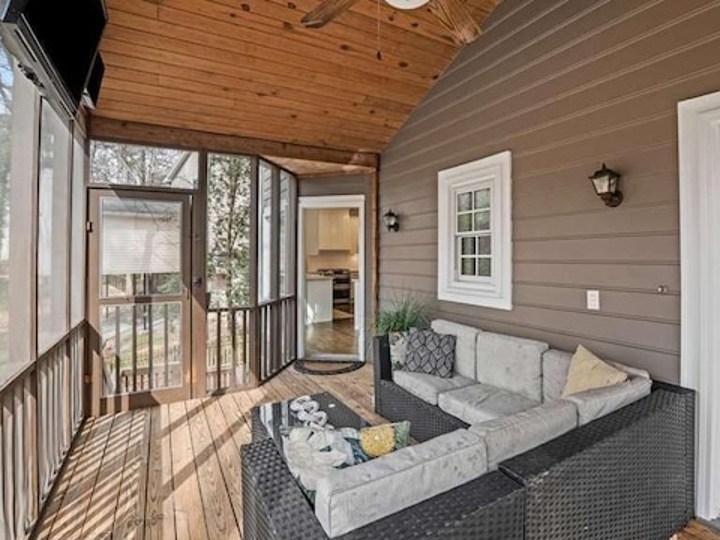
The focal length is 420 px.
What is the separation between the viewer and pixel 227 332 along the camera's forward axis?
15.1ft

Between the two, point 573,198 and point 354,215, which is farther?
point 354,215

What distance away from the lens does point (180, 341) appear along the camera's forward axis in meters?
4.35

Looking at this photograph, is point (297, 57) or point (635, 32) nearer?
point (635, 32)

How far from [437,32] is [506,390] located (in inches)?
124

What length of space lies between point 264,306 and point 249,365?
26.9 inches

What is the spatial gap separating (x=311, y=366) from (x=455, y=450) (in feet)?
14.1

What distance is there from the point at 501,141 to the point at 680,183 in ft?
5.17

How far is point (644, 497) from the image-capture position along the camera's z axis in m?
1.89

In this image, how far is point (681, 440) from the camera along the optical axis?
82.8 inches

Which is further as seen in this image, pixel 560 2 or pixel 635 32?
pixel 560 2

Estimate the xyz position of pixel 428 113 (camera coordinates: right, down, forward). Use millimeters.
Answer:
(761, -1720, 4507)

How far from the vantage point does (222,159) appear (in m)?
4.54

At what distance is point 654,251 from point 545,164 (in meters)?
1.08

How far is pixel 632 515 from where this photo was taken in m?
1.84

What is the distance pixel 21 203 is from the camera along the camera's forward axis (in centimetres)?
227

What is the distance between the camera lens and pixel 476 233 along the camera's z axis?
3.93 m

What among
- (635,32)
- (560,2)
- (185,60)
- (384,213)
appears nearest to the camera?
(635,32)

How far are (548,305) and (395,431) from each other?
75.8 inches

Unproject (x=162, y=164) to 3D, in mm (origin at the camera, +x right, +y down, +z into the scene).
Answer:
(-1936, -1050, 4275)

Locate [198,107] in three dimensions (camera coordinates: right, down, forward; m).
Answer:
(-1.51, -1.54, 4.05)

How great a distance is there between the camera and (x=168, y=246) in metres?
4.25

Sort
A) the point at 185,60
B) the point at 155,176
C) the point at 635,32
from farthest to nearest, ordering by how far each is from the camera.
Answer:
the point at 155,176 > the point at 185,60 > the point at 635,32
